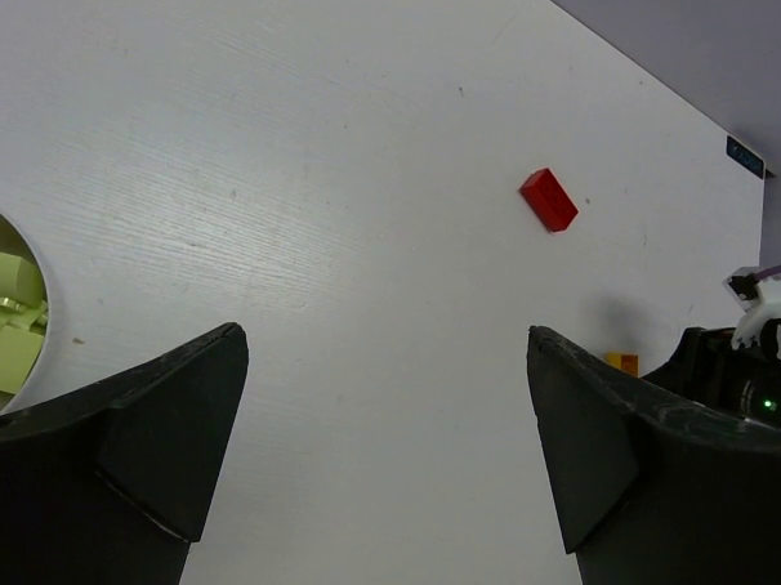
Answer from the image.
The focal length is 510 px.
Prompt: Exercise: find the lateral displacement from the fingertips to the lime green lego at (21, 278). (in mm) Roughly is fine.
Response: left 191

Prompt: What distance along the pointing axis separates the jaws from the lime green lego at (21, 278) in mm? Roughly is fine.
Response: 80

